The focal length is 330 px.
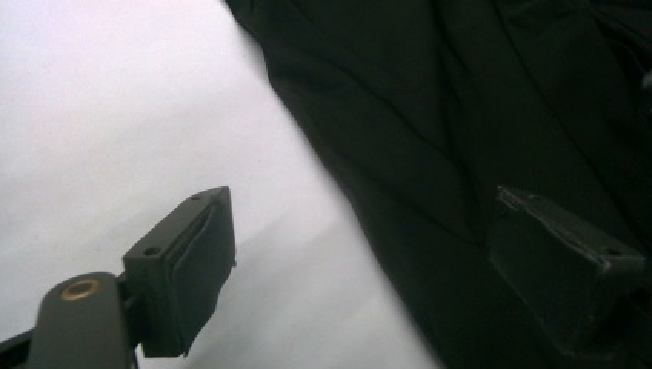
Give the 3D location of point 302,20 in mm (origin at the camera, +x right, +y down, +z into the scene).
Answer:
(-13, -89, 180)

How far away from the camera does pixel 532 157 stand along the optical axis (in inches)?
6.48

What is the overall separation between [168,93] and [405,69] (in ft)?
0.385

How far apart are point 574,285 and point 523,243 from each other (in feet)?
0.053

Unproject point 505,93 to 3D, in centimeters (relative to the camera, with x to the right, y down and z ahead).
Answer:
(9.8, -5.0, 18.2)

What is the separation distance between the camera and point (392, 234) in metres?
0.133

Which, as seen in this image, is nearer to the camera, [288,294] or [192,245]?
[192,245]

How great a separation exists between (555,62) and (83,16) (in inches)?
10.20

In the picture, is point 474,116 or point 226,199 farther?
point 474,116

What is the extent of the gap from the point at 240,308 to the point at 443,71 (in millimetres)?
156

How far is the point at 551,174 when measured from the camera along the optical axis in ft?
0.529

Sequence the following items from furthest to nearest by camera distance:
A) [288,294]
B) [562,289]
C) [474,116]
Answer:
[474,116] > [288,294] > [562,289]

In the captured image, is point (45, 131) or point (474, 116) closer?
point (45, 131)

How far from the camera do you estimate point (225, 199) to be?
0.092 m

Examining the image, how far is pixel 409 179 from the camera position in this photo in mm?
147

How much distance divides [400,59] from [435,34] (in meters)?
0.035

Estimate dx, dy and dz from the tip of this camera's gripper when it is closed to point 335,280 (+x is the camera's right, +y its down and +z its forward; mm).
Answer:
(-6, 28, 9)

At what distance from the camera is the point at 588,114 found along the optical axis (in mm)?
186

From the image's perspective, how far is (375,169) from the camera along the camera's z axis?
146mm

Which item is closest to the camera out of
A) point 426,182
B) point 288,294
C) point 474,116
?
point 288,294

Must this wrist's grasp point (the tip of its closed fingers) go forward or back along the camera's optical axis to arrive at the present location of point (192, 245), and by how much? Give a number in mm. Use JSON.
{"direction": "back", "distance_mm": 42}

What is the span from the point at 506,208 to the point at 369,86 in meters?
0.102

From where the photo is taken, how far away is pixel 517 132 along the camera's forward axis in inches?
6.71

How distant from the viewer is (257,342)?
10.8cm

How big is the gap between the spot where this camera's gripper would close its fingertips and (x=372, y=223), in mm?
24

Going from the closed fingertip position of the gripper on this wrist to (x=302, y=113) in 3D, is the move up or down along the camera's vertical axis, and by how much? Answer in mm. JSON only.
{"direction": "up", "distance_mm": 41}

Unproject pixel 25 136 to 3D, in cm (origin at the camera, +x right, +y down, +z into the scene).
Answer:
(-11.6, -1.9, 12.7)
